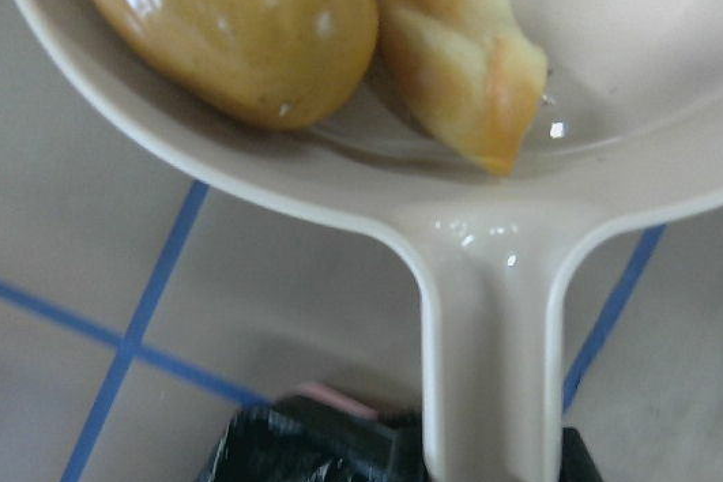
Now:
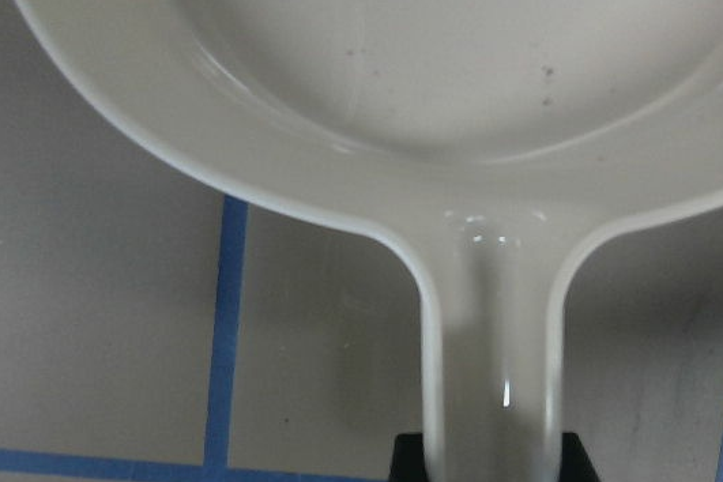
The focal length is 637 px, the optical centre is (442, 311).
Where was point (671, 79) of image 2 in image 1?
out of view
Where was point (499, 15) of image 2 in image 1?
out of view
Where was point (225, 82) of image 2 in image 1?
out of view
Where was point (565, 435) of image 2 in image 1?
on the gripper
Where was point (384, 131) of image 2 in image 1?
out of view
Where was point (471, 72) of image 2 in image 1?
out of view
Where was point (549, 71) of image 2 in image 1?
out of view
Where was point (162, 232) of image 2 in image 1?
out of view
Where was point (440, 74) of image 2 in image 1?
out of view
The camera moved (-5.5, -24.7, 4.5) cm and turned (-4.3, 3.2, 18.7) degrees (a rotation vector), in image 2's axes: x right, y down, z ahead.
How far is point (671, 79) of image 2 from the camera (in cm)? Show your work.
In image 1: out of view, so can't triangulate
Depth by eye: about 18.3 cm
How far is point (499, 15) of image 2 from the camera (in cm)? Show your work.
In image 1: out of view, so can't triangulate
Depth by eye: about 17.9 cm
